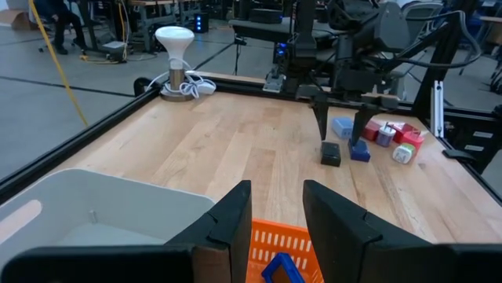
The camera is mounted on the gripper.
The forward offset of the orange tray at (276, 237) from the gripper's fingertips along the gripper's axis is 12.7 cm.
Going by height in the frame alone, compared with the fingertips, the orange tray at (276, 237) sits lower.
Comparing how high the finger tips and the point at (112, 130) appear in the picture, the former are lower.
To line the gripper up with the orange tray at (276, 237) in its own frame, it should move 1.5 cm right and 13.2 cm down.
